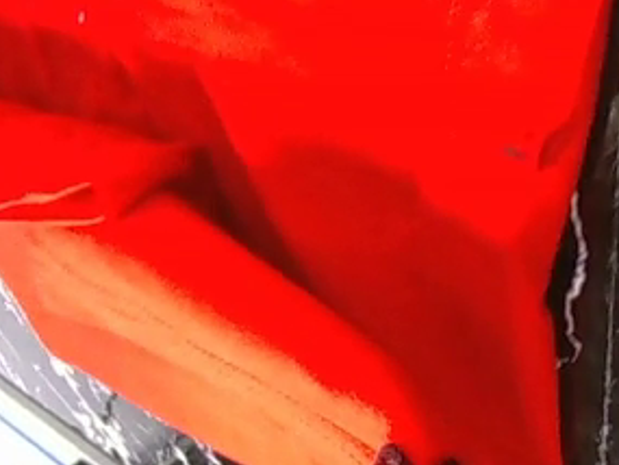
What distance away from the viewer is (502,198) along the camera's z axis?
0.148 metres

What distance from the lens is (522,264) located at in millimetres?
153

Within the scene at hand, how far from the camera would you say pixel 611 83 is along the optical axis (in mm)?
134

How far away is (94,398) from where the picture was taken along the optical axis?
1.636ft

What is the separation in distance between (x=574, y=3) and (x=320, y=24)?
5.3 cm

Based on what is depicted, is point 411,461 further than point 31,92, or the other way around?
point 31,92

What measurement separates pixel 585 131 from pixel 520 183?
1.4cm

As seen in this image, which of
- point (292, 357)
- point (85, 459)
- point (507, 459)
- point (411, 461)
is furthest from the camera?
point (85, 459)

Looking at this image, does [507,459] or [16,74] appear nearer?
[507,459]

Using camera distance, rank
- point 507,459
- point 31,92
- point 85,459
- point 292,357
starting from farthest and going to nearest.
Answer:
point 85,459
point 31,92
point 507,459
point 292,357

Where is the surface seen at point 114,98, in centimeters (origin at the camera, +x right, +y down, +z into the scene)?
(-4.7, -3.2, 22.3)

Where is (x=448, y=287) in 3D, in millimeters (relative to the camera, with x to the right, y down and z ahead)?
(28, 11, 170)

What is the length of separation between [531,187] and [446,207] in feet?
0.065

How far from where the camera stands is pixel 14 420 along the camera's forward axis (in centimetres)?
73.3

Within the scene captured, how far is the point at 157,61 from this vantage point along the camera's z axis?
202mm

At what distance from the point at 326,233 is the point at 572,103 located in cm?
7.0

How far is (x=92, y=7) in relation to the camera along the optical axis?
0.688 ft

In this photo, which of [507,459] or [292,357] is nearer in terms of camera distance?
[292,357]

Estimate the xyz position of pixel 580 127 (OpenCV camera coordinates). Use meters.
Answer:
(0.043, -0.017, 0.135)

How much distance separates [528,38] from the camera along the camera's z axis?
0.130 m

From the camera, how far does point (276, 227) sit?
0.198 metres

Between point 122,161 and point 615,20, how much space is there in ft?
0.359

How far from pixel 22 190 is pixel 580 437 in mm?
138
